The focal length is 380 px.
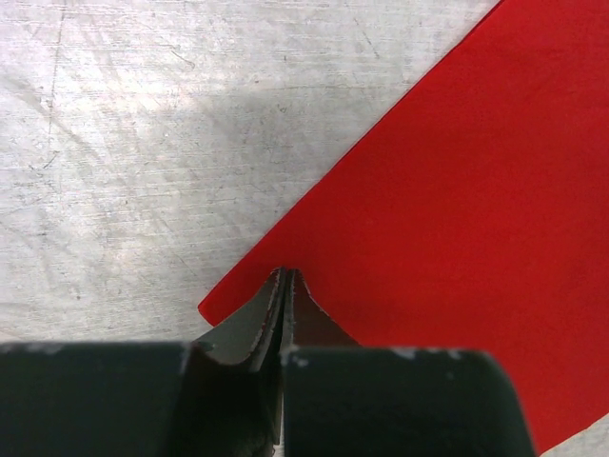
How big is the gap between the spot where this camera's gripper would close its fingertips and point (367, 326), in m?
0.045

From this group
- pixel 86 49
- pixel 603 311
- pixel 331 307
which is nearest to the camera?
pixel 86 49

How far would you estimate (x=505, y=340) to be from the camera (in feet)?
0.599

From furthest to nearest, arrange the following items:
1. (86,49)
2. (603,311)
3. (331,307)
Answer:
(603,311) → (331,307) → (86,49)

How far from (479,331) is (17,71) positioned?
0.689ft

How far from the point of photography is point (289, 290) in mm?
115

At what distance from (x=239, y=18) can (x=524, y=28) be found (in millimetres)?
108

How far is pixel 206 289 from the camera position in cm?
14.9

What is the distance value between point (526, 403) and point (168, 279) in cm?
19.3

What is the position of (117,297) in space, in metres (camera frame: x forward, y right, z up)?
(0.143, -0.071, -0.025)

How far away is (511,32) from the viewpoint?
0.142 meters

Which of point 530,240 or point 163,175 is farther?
point 530,240

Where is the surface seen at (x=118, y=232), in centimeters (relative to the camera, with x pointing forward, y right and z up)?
(13.6, -6.7, 0.0)

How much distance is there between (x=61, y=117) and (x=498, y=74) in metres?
0.160

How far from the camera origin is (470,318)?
17.5 centimetres

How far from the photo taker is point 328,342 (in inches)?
3.05

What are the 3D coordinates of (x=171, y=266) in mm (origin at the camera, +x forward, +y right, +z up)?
(144, -50, -13)

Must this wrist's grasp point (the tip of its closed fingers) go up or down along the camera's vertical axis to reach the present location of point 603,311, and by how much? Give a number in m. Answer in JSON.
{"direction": "down", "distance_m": 0.023}

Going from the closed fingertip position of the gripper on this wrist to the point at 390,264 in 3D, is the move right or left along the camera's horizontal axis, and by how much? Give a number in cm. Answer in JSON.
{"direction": "right", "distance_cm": 4.3}

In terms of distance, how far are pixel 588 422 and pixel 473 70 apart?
0.206 m

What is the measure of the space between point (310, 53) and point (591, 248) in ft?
0.520

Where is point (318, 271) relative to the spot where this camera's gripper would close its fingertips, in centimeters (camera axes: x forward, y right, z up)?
(0.6, 1.2, 0.1)

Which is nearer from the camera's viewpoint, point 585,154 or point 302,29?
point 302,29

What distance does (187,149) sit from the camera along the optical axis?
0.438 ft

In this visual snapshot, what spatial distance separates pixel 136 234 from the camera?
138 mm

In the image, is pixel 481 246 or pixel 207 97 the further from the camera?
pixel 481 246

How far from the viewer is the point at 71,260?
5.36 inches
